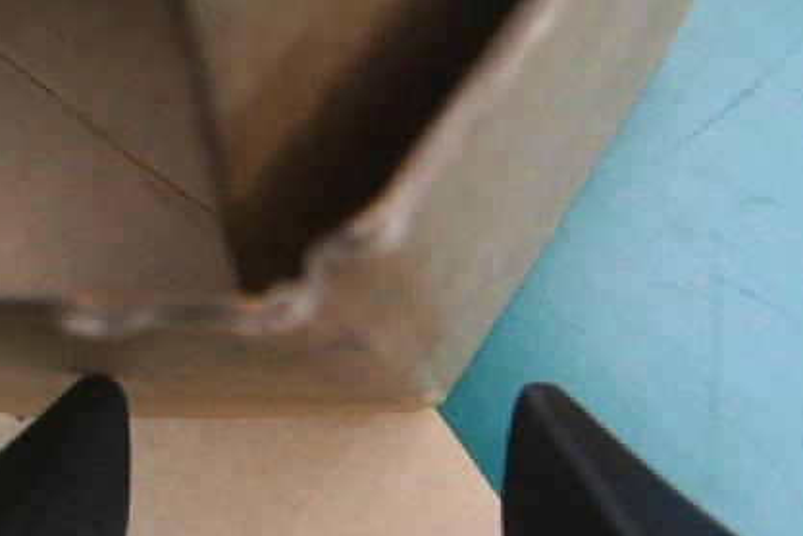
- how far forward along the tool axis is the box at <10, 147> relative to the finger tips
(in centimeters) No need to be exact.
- Roughly 14 centimeters ahead of the tips.
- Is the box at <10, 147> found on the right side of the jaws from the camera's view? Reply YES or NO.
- NO
